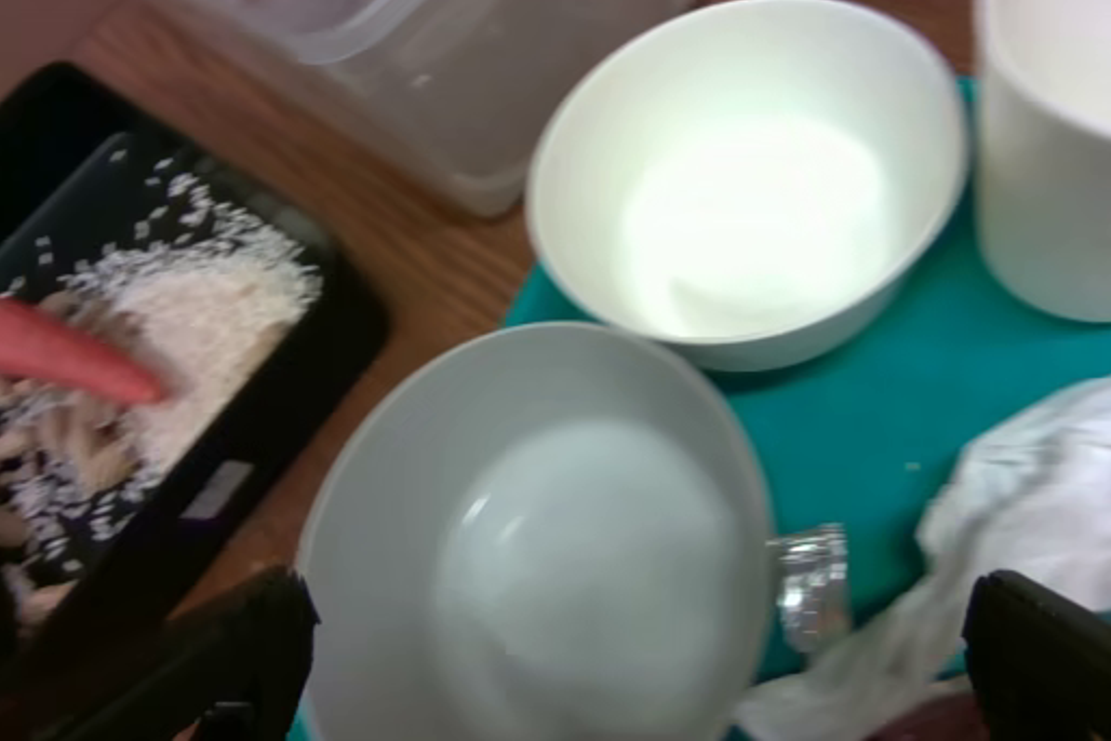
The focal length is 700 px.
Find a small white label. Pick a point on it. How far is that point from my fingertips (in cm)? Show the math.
Where the fingertips would meet: pixel (636, 606), depth ≈ 9.5 cm
Small white label: pixel (223, 482), depth ≈ 22.9 cm
Forward = object depth - fingertip depth = 22.9 - 9.5 = 13.4 cm
Right of the fingertips ≈ -13.6 cm
Down from the fingertips ≈ 0.9 cm
Total distance = √(forward² + right² + down²) = √(13.4² + (-13.6)² + 0.9²) = 19.1 cm
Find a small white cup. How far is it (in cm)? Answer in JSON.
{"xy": [746, 176], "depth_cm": 24.1}
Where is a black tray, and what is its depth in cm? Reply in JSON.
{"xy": [61, 158], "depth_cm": 36.7}
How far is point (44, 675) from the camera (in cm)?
20.9
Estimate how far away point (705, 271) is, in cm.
23.1
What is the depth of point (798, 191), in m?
0.23
